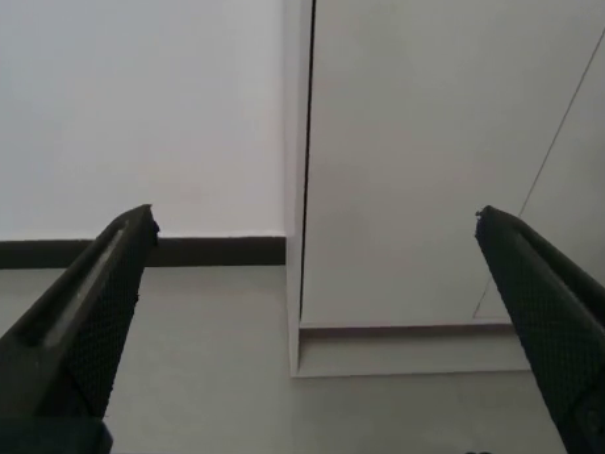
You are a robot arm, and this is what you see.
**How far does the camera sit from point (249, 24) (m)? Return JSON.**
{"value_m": 0.577}

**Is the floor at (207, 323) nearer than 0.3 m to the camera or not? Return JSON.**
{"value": false}

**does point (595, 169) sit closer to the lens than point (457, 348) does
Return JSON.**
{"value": true}

